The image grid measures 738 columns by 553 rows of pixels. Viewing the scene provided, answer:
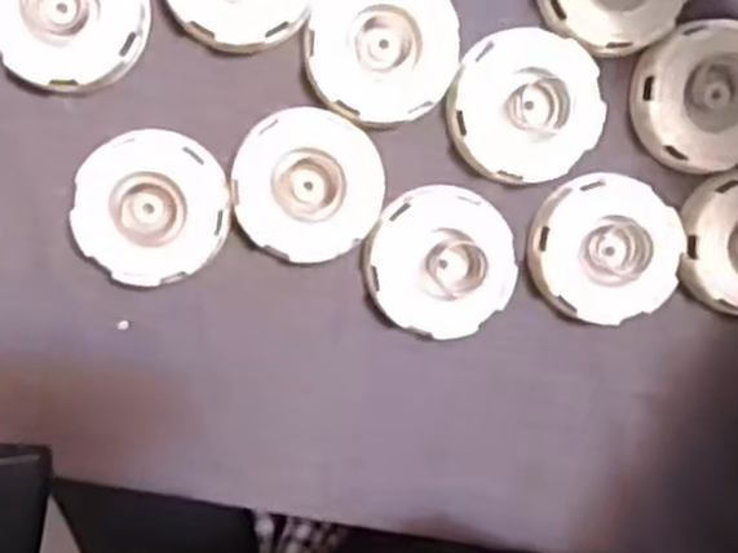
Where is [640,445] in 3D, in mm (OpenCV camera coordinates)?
(121, 75, 446)

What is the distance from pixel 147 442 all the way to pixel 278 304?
3.22 inches

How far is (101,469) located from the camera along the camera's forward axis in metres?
0.431

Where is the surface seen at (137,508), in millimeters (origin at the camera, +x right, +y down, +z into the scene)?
(-136, 137, 590)

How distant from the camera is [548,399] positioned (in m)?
0.440

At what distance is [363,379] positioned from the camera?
0.435 metres

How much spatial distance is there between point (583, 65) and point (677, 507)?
202 mm

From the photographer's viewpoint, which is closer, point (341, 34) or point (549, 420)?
point (341, 34)

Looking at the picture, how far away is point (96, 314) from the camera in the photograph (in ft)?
1.394

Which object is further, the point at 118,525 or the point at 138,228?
the point at 118,525

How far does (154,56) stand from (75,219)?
0.075 meters

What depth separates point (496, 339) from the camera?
1.429 ft

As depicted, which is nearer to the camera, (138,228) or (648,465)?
(138,228)

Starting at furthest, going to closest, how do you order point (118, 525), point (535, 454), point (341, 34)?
point (118, 525) > point (535, 454) > point (341, 34)

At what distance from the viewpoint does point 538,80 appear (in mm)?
410

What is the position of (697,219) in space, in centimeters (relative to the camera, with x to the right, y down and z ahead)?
(14.0, -2.4, 42.5)

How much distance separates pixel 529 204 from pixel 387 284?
0.072 meters

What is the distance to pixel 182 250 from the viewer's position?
409 mm

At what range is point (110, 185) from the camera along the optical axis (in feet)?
1.318

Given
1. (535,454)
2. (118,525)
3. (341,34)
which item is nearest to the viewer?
(341,34)

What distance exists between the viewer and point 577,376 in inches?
17.34

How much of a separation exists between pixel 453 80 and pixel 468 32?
27 mm
